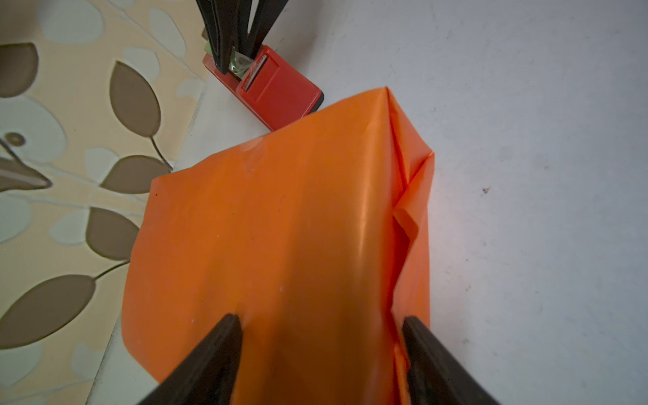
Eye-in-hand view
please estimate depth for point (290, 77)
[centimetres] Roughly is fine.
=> About 20 centimeters
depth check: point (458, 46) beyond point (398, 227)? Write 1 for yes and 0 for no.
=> 1
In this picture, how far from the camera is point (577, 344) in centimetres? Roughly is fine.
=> About 9 centimeters
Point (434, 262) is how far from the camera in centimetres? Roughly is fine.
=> About 13 centimeters
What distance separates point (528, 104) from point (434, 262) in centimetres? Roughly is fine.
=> About 10 centimeters
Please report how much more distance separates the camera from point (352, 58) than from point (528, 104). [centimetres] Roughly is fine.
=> About 10 centimeters
